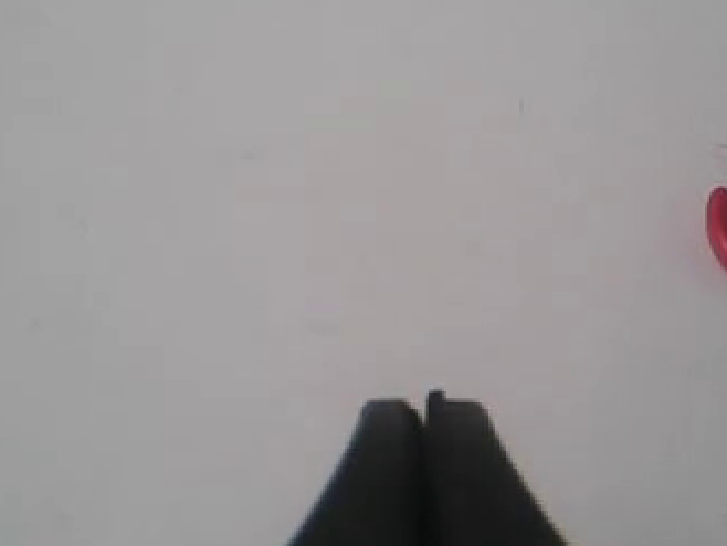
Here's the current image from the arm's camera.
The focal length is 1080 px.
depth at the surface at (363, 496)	0.095 metres
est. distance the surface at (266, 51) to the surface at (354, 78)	0.033 metres
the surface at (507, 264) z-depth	0.295 metres
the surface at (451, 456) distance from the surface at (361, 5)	0.297 metres
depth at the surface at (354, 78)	0.350 metres
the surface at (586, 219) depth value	0.304 metres
